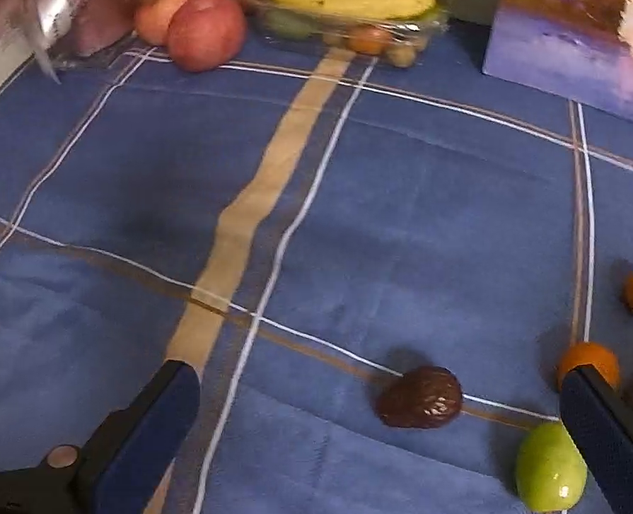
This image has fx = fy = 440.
Can you tell how far the dark red date @ (420, 399) is from the camera? (Unit: centimetres) Answer in a sentence. By my estimate, the dark red date @ (420, 399) is 20.2 cm from the camera.
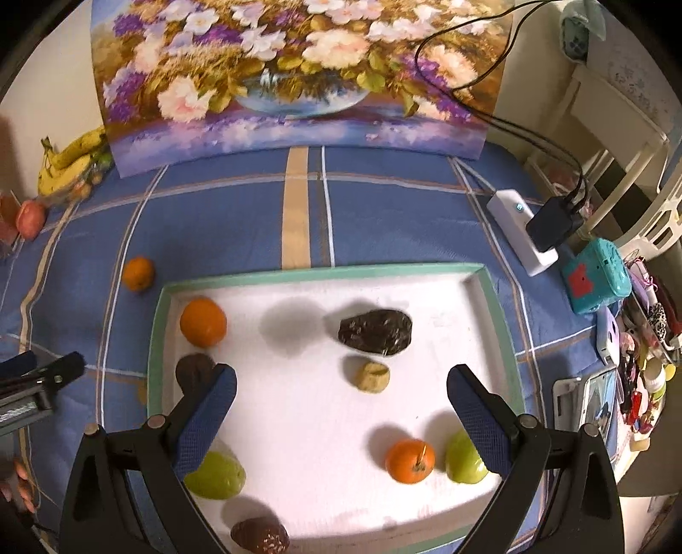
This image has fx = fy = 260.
Can you tell how far the small tan fruit @ (372, 375) is from the camera? (Unit: centimetres) Answer in a sentence. By my estimate, the small tan fruit @ (372, 375) is 17.5 cm from the camera.
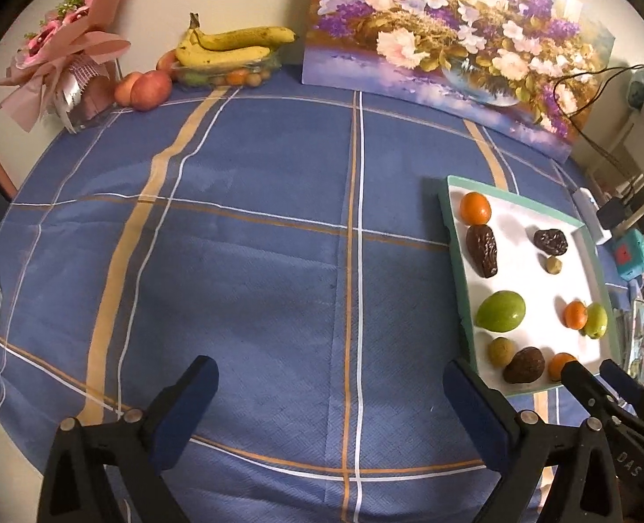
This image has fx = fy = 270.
Can you tell how far pixel (265, 342) is from the camera? (Unit: centimetres) Answer in a sentence. By my estimate, pixel (265, 342) is 19.6 cm from the camera.
